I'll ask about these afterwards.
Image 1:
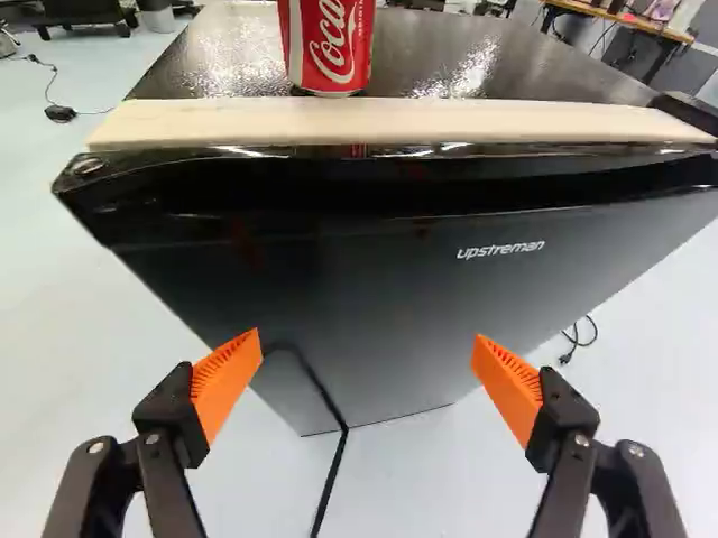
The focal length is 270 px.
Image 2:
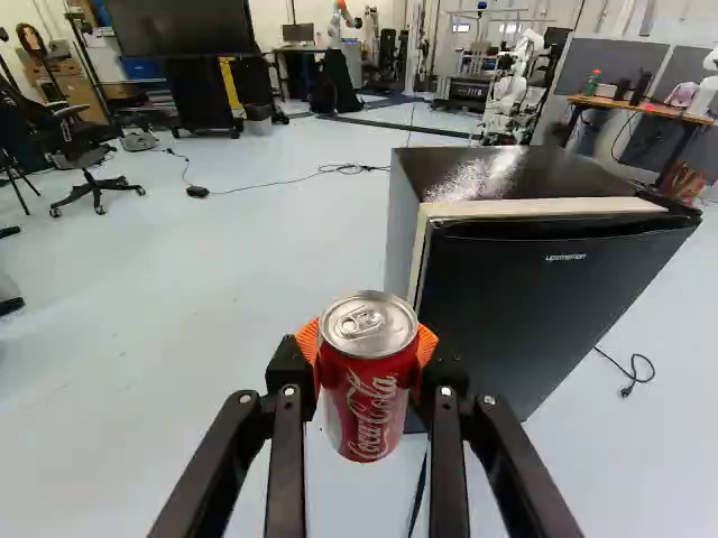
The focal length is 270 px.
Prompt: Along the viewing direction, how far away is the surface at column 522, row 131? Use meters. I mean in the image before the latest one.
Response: About 0.16 meters.

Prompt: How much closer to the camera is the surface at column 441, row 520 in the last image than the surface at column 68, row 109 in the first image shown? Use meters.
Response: 1.51 meters.

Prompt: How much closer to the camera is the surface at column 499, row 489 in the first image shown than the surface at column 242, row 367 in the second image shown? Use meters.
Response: 0.32 meters.

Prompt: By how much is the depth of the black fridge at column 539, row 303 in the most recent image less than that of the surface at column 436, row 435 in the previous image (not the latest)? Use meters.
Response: 0.26 meters.

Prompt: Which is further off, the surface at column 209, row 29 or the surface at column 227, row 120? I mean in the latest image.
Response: The surface at column 227, row 120.

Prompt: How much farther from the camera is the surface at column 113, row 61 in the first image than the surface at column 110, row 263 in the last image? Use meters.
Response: 0.70 meters.

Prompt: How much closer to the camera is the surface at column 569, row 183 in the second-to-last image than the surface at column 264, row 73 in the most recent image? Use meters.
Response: 3.54 meters.

